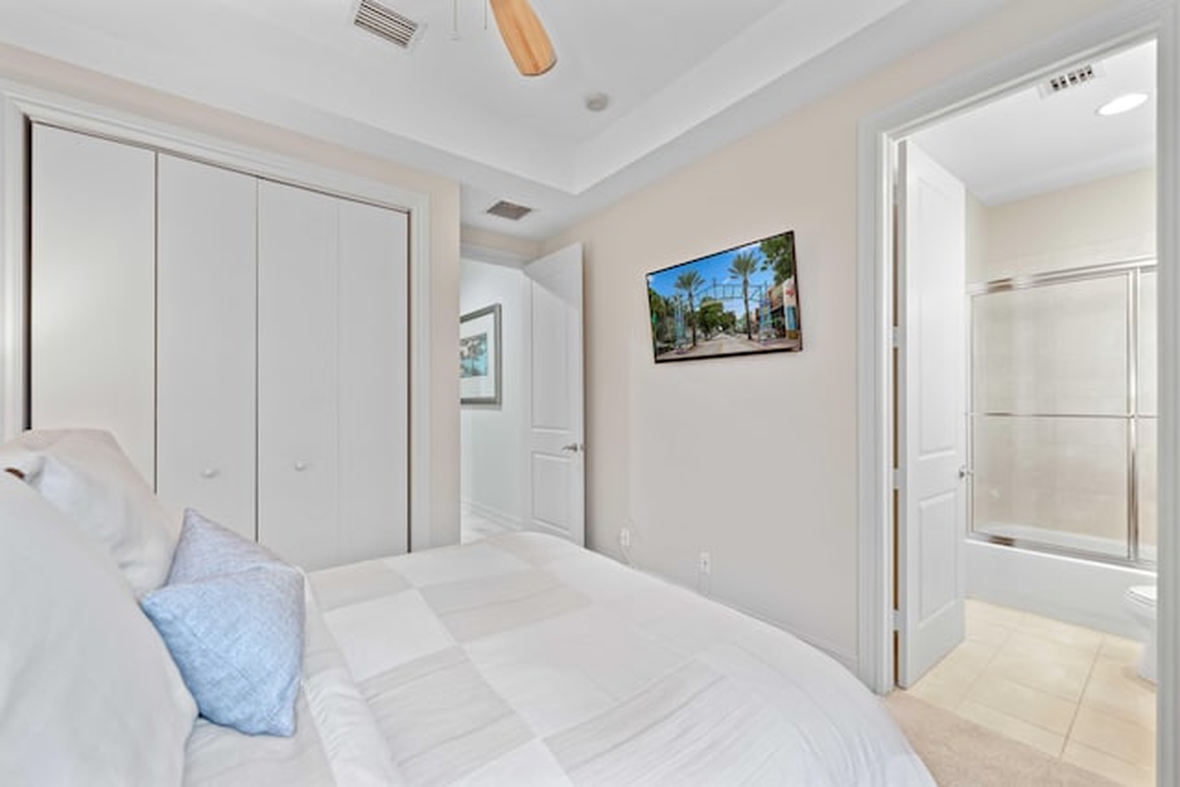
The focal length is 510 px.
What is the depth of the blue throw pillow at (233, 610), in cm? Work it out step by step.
Endpoints: (219, 524), (220, 726)
Physical size ≈ 31.3 cm
Size in pixels = √((220 − 219)² + (726 − 524)²) = 202 px
Depth = focal length × physical size ÷ size in pixels = 510 × 31.3 ÷ 202 = 79.0 cm
